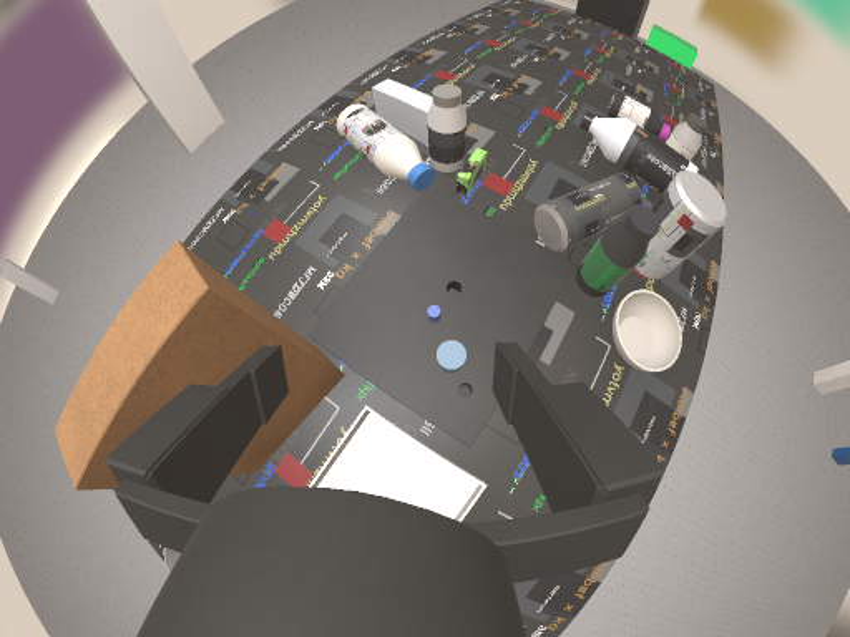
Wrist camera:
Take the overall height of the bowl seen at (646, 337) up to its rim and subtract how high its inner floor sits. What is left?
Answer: 3 cm
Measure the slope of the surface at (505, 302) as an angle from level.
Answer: 0 degrees
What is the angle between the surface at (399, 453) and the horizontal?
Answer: 0 degrees
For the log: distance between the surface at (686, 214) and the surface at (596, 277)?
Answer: 11 cm
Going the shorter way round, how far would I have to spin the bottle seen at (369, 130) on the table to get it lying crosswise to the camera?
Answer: 52 degrees
